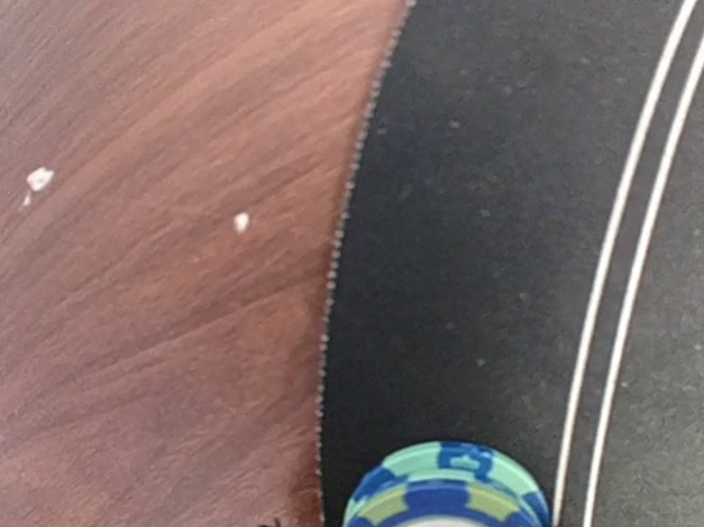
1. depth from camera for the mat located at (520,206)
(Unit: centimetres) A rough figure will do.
around 9 centimetres
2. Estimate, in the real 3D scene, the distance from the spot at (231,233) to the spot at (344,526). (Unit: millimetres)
around 58 millimetres
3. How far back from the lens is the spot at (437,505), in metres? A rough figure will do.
around 0.08 metres
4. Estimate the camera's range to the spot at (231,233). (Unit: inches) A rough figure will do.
around 4 inches
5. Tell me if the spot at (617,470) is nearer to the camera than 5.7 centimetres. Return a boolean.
false
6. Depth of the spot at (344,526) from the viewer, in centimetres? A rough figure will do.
around 9 centimetres
